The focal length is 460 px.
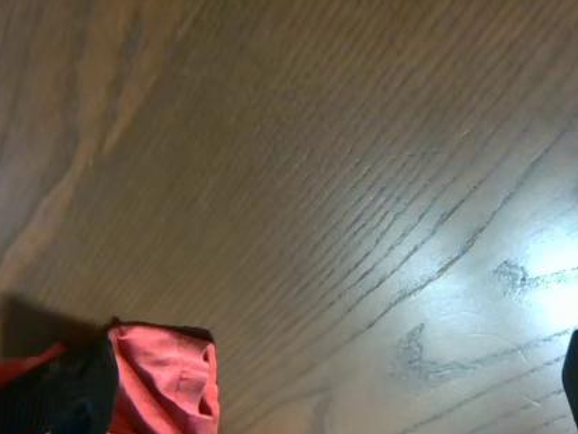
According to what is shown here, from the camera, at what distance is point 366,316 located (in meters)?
0.241

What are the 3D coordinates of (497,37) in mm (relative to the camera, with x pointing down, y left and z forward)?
(-71, -82, 169)

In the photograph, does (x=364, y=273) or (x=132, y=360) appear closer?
(x=364, y=273)

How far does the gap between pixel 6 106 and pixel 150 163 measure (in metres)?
0.084

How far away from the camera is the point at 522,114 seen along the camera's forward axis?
178 millimetres

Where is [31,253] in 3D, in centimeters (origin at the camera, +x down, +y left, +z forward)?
(2.2, 15.5, 29.2)

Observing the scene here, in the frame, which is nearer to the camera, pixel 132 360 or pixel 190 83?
pixel 190 83

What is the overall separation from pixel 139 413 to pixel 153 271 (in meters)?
0.106

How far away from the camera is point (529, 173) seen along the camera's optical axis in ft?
0.611

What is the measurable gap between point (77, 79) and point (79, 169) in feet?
0.159

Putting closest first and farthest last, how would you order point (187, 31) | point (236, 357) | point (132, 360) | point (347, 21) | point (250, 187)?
point (347, 21) → point (187, 31) → point (250, 187) → point (236, 357) → point (132, 360)

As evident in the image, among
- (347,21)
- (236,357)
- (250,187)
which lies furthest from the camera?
(236,357)

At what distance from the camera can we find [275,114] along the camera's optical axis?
0.686 ft

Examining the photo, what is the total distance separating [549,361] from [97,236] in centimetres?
25.4

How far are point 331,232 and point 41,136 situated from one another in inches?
6.39

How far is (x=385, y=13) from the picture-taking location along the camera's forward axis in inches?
7.00

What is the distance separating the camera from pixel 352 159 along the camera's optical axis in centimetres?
20.7

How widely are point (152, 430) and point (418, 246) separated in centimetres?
21.9

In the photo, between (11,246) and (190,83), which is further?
(11,246)

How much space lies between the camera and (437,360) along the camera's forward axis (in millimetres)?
240

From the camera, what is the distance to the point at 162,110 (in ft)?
0.739

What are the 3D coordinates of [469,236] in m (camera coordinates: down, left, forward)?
(0.009, -0.085, 0.206)

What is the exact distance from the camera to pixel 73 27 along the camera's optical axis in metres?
0.221
